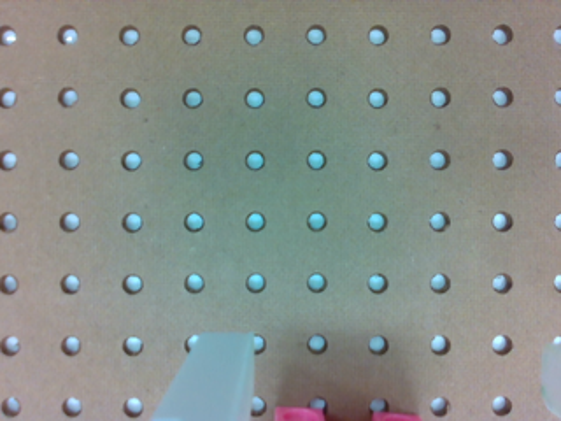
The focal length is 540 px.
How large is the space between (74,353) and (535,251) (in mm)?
180

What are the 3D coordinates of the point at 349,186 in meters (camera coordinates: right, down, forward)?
(0.026, -0.009, 0.206)

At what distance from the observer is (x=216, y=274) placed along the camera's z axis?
8.10 inches

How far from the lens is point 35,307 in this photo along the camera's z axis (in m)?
0.206

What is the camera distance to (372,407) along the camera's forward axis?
210 mm

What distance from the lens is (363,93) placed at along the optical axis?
0.205 meters

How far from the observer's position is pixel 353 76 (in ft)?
0.673

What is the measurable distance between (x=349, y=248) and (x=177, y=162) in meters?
0.073

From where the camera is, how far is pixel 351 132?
205 millimetres

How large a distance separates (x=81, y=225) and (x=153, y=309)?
4.2 centimetres

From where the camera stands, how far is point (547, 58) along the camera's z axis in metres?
0.205

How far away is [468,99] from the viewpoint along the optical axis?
0.674 feet

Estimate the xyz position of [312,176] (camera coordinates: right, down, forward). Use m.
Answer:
(0.012, -0.013, 0.206)

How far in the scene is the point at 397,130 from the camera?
0.674 ft

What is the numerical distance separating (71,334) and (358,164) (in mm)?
127

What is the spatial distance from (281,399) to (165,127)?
113mm

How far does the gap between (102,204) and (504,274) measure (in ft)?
0.509

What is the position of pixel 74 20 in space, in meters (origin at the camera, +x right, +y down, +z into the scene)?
(-0.078, -0.071, 0.205)
